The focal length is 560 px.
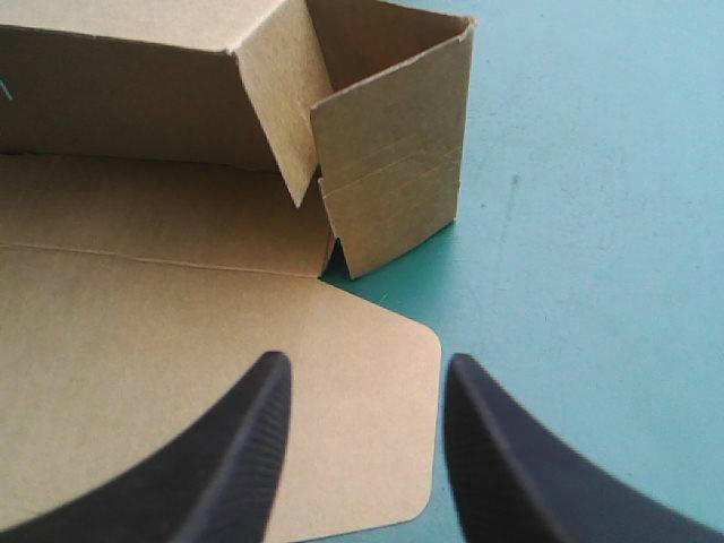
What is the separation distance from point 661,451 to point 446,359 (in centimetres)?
14.1

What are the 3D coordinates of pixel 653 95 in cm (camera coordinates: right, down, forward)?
(26.2, -13.4, 50.5)

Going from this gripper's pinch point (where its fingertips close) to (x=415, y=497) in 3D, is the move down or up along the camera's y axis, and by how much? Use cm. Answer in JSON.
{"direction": "down", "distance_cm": 12.1}

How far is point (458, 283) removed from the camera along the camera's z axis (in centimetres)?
41.8

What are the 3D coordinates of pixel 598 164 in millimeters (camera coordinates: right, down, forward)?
(198, -67, 468)

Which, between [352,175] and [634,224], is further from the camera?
[634,224]

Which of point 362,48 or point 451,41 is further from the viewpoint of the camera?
point 362,48

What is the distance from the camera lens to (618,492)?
2.84 inches

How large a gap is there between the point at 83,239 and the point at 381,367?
0.264m

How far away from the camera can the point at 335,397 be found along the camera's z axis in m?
0.377

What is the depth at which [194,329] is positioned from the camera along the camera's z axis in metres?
0.409

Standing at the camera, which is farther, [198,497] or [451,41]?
[451,41]

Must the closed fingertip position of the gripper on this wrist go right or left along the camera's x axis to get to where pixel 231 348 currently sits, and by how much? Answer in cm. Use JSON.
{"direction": "left", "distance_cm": 9.4}

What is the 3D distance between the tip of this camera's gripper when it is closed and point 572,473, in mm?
53

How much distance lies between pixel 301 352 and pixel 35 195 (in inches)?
10.92

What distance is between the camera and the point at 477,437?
93 millimetres

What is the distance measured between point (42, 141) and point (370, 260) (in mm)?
291

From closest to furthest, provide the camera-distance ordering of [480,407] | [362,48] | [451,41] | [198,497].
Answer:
[198,497] < [480,407] < [451,41] < [362,48]

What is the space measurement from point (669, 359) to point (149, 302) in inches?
14.54

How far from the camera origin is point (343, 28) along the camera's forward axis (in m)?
0.358

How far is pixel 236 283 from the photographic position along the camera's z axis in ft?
1.402

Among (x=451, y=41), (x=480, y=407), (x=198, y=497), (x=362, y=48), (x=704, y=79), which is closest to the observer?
(x=198, y=497)

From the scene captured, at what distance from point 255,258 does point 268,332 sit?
0.064 meters

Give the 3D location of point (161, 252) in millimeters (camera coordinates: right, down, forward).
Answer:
(-158, 6, 445)

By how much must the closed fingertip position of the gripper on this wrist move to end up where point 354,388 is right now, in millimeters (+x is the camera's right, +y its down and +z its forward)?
(-5, 65, 257)

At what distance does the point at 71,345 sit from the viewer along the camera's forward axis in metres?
0.408

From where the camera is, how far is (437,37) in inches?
12.69
